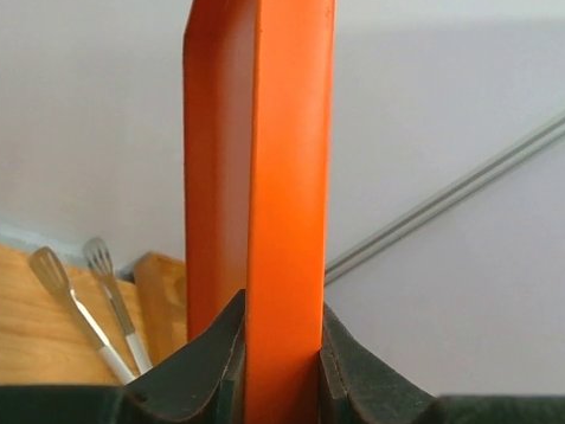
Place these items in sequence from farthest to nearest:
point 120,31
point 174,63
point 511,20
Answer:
point 511,20
point 174,63
point 120,31

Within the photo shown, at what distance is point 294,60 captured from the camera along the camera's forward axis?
0.097 metres

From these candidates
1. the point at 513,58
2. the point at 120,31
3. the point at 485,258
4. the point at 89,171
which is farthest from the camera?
the point at 485,258

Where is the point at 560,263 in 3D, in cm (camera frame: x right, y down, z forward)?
(44.3, 8.2, 80.3)

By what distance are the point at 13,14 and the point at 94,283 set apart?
38.1 cm

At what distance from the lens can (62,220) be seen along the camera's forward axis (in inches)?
26.39

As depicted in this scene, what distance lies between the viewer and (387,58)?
642 mm

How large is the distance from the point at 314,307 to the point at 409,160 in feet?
2.495

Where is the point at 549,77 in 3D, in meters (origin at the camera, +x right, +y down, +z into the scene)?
(0.402, -0.202, 0.777)

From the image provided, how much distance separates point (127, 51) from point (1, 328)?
330mm

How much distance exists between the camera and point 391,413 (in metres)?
0.066

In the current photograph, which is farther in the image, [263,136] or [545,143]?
[545,143]

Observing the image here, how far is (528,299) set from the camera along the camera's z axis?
2.661 ft

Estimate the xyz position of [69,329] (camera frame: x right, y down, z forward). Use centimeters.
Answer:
(-26.7, 14.8, 63.0)

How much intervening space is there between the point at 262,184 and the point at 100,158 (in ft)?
1.826

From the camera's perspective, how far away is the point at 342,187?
0.825m

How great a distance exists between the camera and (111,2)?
470 mm

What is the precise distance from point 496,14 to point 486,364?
522 mm

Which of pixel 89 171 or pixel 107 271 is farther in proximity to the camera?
pixel 107 271

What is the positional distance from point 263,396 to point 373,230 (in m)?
0.890

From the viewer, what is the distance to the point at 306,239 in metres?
0.098

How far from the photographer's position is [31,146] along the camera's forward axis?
1.841ft

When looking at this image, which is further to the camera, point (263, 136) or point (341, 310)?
point (341, 310)
